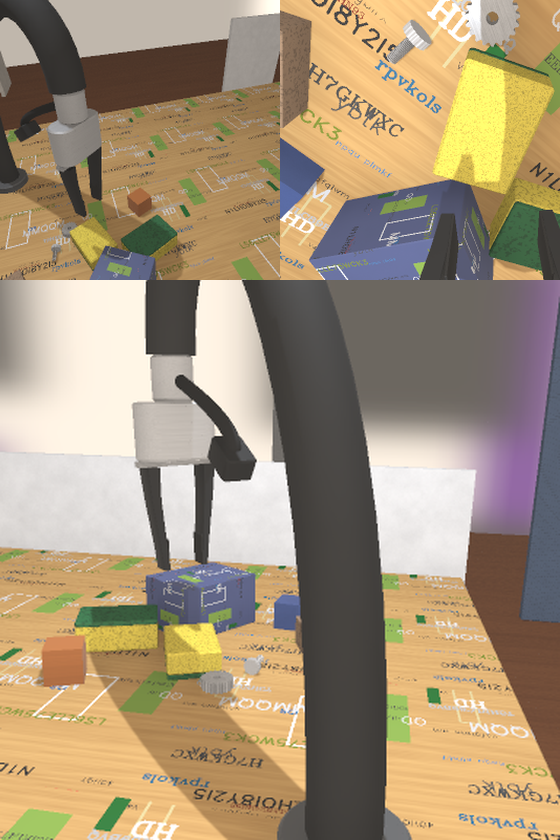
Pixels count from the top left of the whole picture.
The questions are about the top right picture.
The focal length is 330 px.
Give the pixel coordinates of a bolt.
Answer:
[412, 39]

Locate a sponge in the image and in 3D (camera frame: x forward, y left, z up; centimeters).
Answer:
(492,121), at (22.1, -5.0, 1.3)

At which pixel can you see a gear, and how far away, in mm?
(488, 26), 212 mm

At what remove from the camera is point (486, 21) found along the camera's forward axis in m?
0.21

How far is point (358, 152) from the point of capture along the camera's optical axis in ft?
0.98

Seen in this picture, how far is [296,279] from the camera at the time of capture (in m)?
0.40

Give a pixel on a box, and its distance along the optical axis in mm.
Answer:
(395, 251), 245 mm

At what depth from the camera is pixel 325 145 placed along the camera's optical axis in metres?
0.30

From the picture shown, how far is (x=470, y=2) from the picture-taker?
0.22m

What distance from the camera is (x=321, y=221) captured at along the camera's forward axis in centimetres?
34.8
